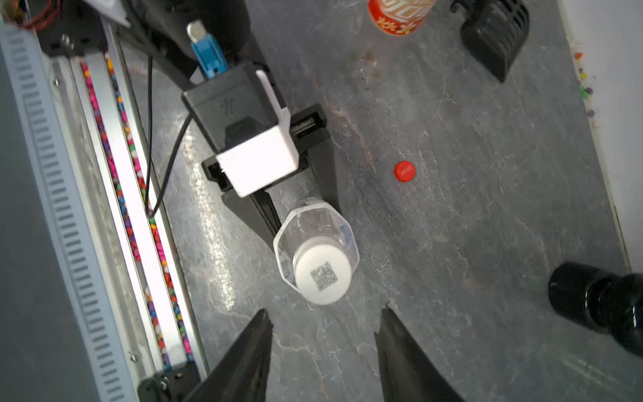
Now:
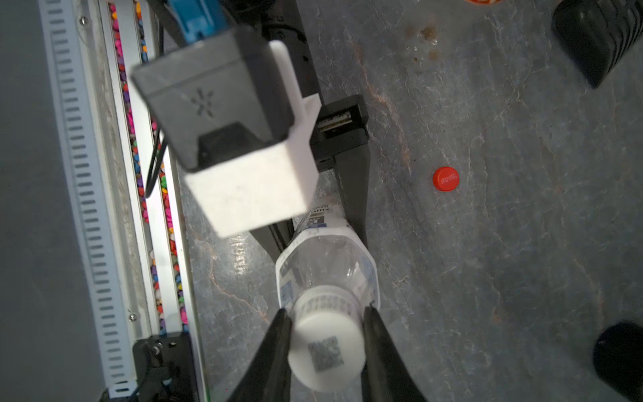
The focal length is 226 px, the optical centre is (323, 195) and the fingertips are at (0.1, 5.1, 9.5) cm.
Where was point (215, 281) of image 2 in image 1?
[214, 303]
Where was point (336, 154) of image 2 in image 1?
[307, 149]
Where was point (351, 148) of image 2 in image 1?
[318, 142]
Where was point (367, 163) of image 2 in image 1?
[332, 155]
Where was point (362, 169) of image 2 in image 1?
[329, 158]
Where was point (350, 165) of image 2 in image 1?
[319, 156]
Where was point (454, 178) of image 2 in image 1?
[411, 169]
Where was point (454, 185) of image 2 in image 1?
[412, 175]
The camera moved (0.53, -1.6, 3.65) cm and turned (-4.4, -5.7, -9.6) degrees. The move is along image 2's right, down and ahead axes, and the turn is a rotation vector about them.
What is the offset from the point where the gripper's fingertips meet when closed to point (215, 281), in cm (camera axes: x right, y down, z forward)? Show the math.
In image 1: (214, 303)
Lens distortion: small, but non-square pixels can throw off triangulation
Depth ≈ 29.5 cm
Right of the camera ≈ -14.1 cm
Down from the camera ≈ 10.6 cm
Offset = (right, down, depth) - fingertips = (-14.1, 10.6, 29.5) - (0.1, 5.1, 9.5) = (-14.2, 5.5, 20.0) cm
If I closed now, would that point be between the fingertips? no
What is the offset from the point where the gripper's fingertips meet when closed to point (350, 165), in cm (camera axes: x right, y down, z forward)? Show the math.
In image 1: (319, 156)
Lens distortion: small, but non-square pixels can throw off triangulation
Depth ≈ 13.3 cm
Right of the camera ≈ 1.6 cm
Down from the camera ≈ -1.6 cm
Offset = (right, down, depth) - fingertips = (1.6, -1.6, 13.3) - (0.1, 5.1, 9.5) = (1.5, -6.7, 3.8) cm
If I closed now, would that point be between the fingertips? no
